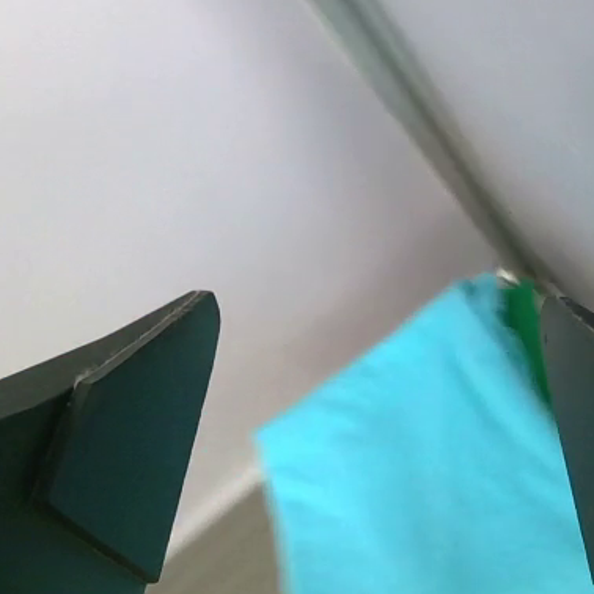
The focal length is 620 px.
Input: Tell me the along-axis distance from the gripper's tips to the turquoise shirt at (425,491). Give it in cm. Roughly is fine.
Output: Approx. 5 cm.
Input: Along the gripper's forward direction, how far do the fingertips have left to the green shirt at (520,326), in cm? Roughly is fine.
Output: Approx. 14 cm.
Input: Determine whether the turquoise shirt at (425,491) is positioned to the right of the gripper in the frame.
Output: Yep.
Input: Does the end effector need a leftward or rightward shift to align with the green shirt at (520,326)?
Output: Right.
